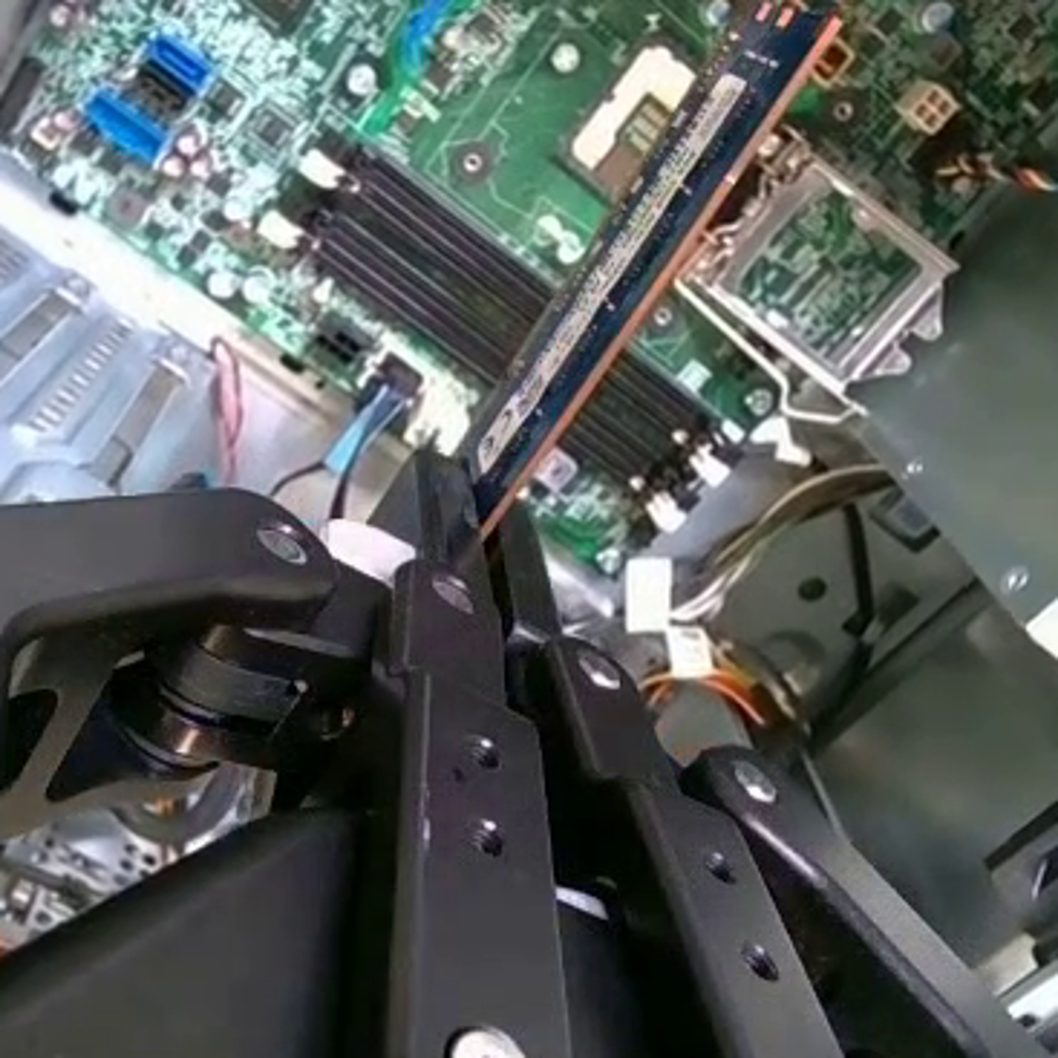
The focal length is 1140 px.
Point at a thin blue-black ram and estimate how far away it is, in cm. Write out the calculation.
Position in the image: (658, 237)
Edge pixels: (476, 495), (802, 6)
Span in pixels = √((802 - 476)² + (495 - 6)²) = 588 px
Physical span ≈ 6.7 cm
Depth = focal length · physical span / span in pixels = 1140 · 6.7 / 588 = 13.0 cm
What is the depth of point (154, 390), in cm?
32.6
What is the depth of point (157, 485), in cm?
29.1
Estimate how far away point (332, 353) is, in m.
0.348
